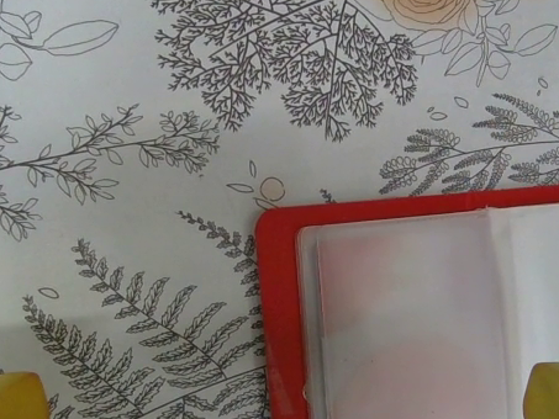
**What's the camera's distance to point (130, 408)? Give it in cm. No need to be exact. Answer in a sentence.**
The estimated depth of point (130, 408) from the camera is 13 centimetres.

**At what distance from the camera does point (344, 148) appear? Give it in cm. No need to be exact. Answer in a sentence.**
From the lens, point (344, 148) is about 15 centimetres away.

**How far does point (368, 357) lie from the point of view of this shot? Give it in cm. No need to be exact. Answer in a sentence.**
From the viewpoint of this photo, point (368, 357) is 15 centimetres away.

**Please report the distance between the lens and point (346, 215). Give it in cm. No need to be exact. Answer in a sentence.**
The depth of point (346, 215) is 15 centimetres.

